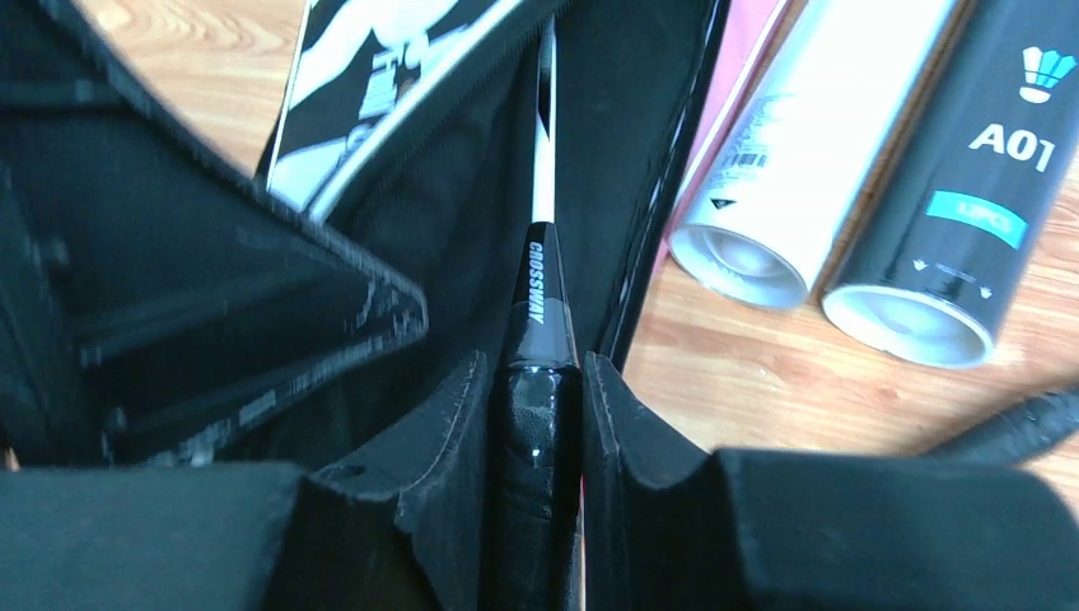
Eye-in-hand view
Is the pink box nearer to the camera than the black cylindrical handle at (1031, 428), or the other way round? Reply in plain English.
Of the black cylindrical handle at (1031, 428) and the pink box, the shallower in depth is the black cylindrical handle.
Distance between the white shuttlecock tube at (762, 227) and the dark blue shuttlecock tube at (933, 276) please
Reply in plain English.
The distance from the white shuttlecock tube at (762, 227) to the dark blue shuttlecock tube at (933, 276) is 7.2 cm.
